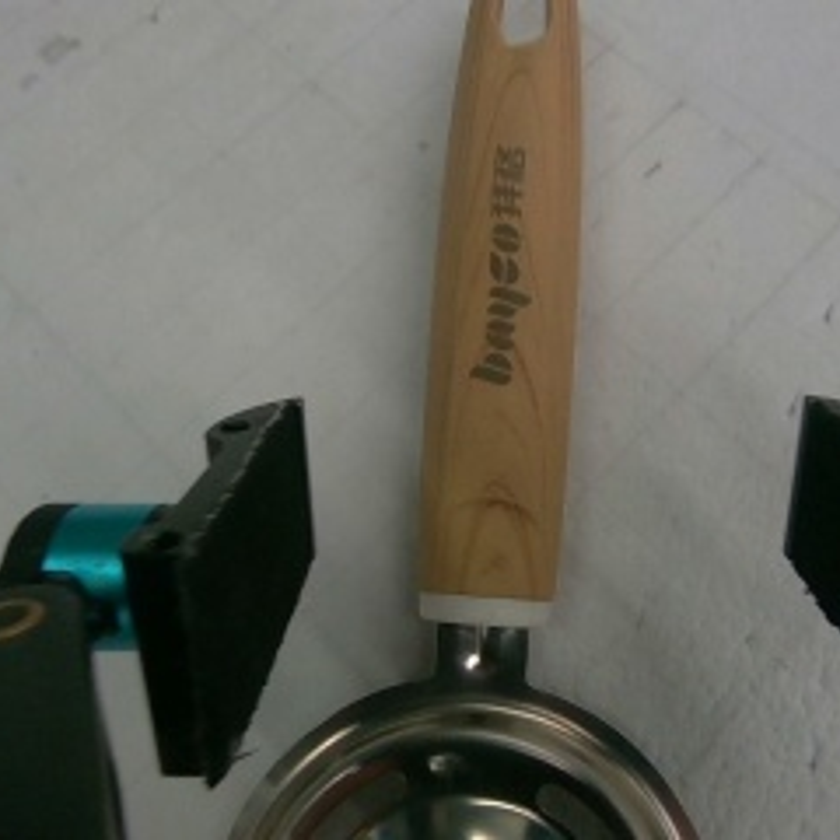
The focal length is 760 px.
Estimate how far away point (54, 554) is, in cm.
7.1
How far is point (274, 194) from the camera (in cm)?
14.7
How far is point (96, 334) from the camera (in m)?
0.14
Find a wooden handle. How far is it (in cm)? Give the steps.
Position in the image: (512, 187)
Endpoints: (435, 306), (575, 316)
Size in the image = √((575 - 435)² + (316 - 306)²) = 140 px
Actual size ≈ 2.2 cm
Depth = focal length × actual size / size in the image = 760 × 2.2 / 140 = 11.9 cm
